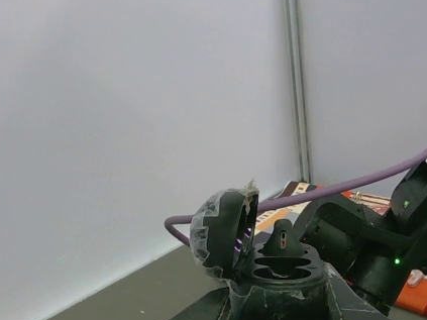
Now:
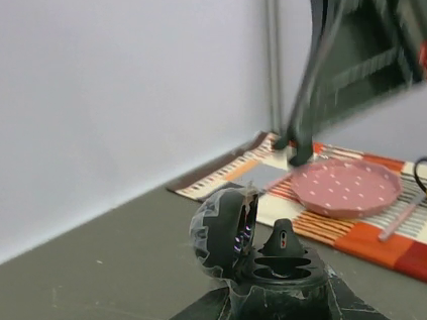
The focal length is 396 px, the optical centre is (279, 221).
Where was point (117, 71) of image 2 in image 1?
[158, 135]
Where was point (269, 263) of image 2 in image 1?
on the gripper
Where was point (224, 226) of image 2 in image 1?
moved
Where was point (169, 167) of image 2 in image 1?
hidden
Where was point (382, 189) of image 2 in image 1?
hidden
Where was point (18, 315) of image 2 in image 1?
out of view
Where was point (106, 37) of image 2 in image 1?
[148, 107]
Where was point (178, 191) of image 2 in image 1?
hidden
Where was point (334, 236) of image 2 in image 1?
hidden
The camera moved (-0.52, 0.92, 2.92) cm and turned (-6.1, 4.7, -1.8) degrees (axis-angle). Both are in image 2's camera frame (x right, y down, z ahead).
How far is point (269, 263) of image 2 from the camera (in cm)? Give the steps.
Match in image 1: it moves with the camera, so can't triangulate
Estimated depth ≈ 12.4 cm
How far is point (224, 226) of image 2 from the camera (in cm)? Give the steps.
Match in image 1: it moved, so can't triangulate
Estimated depth ≈ 10.5 cm
